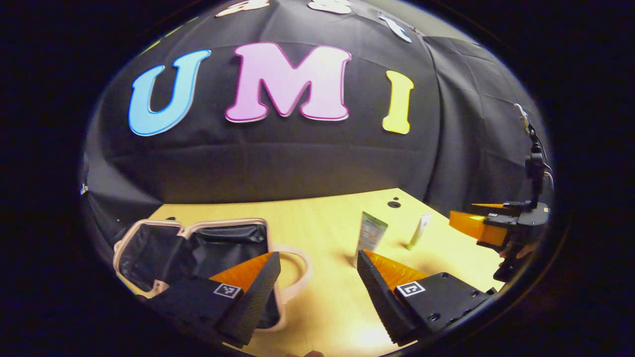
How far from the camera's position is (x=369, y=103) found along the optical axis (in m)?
0.456

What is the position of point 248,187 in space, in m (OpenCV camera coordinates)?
(-0.240, 0.019, 0.494)

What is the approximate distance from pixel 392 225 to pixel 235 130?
1.820ft

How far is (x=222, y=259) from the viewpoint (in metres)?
0.278

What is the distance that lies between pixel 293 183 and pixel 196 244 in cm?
38.2

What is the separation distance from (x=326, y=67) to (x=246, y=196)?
53.1 centimetres

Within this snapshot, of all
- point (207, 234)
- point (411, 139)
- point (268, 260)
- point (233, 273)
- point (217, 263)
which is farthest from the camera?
point (411, 139)

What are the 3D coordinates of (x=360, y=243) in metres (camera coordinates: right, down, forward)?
(0.077, 0.134, 0.282)

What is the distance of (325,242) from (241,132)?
400mm

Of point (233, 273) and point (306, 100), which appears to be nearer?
point (233, 273)

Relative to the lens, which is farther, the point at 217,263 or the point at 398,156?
the point at 398,156

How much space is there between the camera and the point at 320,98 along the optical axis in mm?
398

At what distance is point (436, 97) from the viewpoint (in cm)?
53.8

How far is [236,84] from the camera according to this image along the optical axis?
0.305m

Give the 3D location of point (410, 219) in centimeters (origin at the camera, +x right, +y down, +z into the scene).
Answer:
(30.3, 14.4, 47.1)

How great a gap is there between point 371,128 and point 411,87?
0.311 metres

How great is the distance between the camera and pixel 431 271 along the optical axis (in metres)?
0.254

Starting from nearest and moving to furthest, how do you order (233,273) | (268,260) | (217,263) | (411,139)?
(233,273) → (268,260) → (217,263) → (411,139)

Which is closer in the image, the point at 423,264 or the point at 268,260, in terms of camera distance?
the point at 268,260

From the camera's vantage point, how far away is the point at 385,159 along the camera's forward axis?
0.592m

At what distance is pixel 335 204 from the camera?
56.6 cm

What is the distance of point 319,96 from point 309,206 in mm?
401

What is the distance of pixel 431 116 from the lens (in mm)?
574
